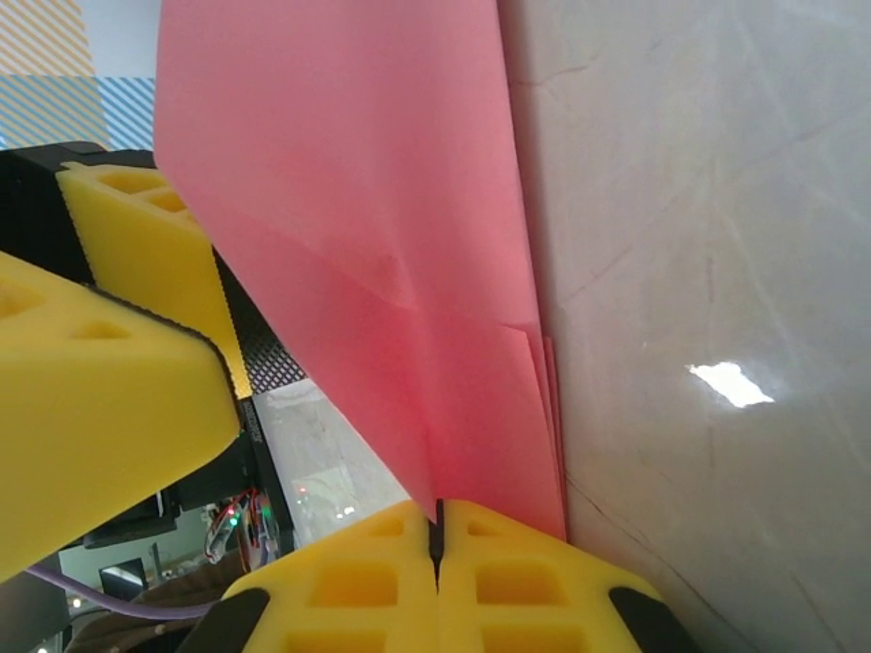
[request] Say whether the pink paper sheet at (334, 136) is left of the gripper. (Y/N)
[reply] Y
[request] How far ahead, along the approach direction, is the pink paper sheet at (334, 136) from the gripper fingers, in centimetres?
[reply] 2.9
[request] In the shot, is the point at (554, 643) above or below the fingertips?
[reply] below
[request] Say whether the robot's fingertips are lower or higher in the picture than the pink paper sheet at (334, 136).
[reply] lower
